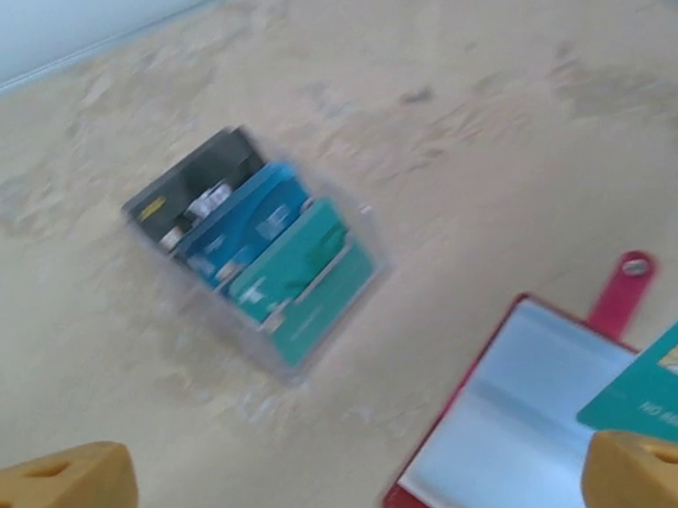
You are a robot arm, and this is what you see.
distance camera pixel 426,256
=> Depth: 14.4 inches.
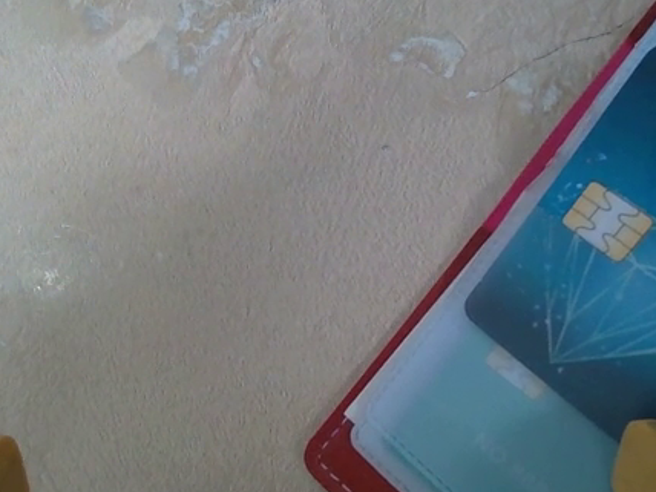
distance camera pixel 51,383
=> Depth: 5.6 inches.
